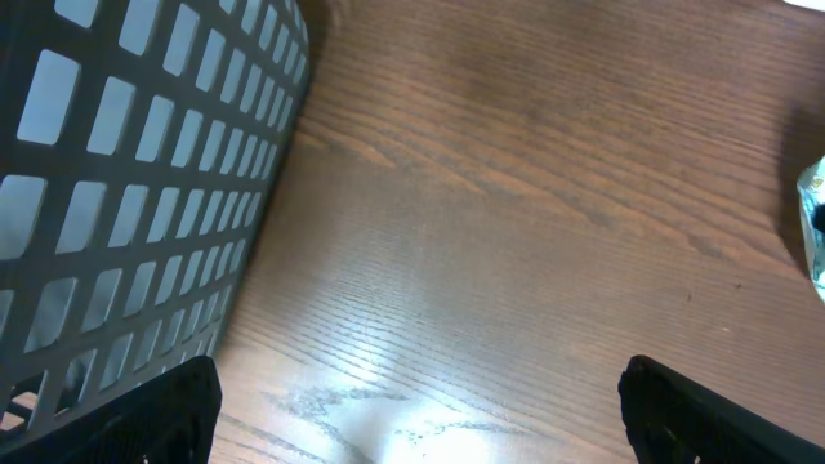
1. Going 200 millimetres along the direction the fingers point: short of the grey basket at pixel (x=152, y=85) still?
No.
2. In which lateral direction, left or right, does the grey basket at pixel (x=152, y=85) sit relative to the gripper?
Left.
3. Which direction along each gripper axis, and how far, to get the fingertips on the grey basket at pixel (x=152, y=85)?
100 millimetres to the left, 53 millimetres up, 96 millimetres forward.
